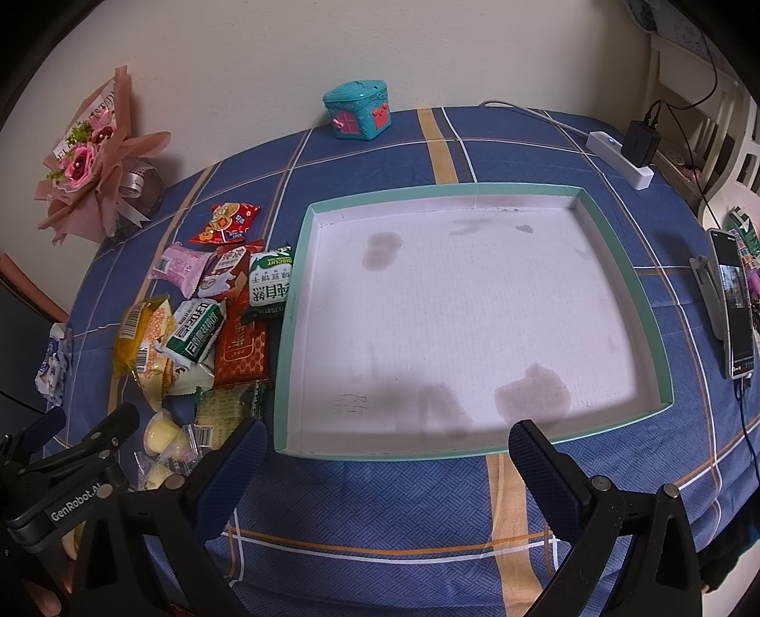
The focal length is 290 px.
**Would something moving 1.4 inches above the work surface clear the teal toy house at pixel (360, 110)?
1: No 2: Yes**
1: No

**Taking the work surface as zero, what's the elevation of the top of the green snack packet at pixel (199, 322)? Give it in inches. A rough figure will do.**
2 inches

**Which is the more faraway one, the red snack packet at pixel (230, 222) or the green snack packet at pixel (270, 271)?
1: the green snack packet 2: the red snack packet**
2: the red snack packet

